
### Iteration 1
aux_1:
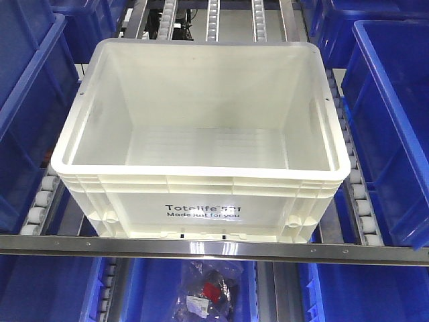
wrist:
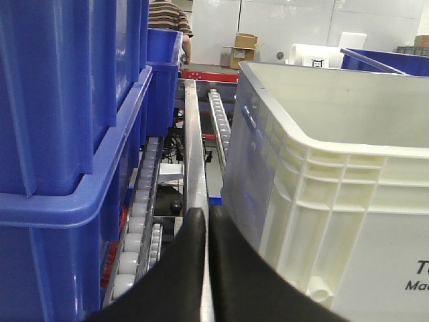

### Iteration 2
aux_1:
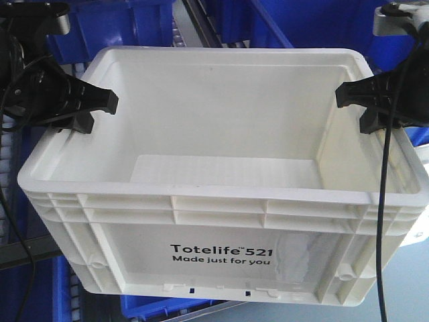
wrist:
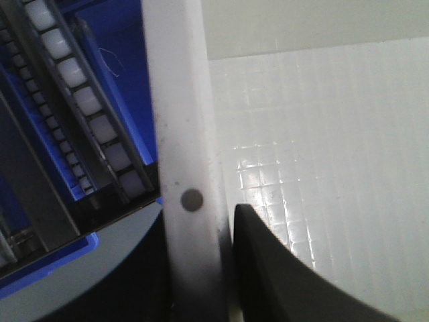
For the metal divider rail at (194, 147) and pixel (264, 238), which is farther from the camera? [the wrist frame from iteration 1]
The metal divider rail at (194, 147) is further away.
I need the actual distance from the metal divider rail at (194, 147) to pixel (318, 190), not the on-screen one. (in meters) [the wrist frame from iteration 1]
I'd say 0.446 meters.
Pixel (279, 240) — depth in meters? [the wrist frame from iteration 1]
It's roughly 0.271 meters from the lens.
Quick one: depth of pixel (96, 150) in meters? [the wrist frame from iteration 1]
I'd say 0.291 meters.
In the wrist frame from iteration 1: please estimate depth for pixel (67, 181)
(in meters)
Pixel (67, 181) sits about 0.229 meters away.
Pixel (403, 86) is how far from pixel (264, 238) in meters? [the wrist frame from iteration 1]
Roughly 0.353 meters.
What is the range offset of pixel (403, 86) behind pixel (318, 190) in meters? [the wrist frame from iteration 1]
Pixel (403, 86) is farther by 0.248 meters.
